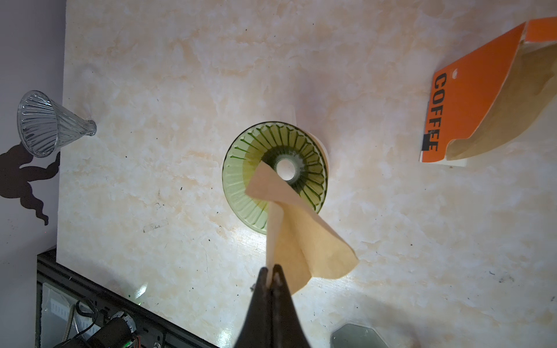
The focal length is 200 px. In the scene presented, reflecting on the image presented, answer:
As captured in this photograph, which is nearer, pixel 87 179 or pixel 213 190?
pixel 213 190

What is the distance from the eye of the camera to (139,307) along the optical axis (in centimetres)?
43.2

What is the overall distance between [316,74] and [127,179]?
41.8cm

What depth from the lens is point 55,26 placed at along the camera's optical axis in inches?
17.42

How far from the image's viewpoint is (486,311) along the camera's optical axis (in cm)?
26.5

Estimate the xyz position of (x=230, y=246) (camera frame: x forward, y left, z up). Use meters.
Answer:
(0.361, 0.075, -0.142)

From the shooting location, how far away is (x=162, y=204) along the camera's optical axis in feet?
1.290

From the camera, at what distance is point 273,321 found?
6.3 cm

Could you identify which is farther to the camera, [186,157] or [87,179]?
[87,179]

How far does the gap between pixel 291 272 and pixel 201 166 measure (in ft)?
0.949

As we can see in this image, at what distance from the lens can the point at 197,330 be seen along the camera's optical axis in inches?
15.60

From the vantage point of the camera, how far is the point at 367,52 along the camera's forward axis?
277 millimetres

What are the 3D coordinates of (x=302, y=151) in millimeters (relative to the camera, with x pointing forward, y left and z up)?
(183, -30, 12)

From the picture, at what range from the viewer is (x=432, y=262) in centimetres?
27.7

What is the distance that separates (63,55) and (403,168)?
0.745m

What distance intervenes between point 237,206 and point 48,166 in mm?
620

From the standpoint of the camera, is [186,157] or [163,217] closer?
[186,157]
